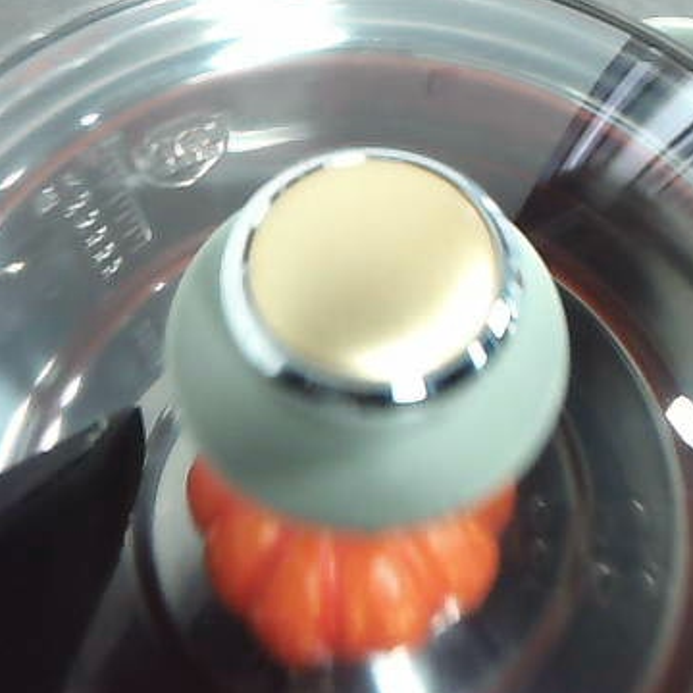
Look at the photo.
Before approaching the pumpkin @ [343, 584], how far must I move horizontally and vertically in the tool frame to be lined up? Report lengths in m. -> 0.02 m left, then 0.07 m down.
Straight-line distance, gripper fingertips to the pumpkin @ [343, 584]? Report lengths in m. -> 0.09 m.
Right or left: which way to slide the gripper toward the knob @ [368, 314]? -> Left.
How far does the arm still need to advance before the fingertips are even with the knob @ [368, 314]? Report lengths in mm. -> 10 mm.
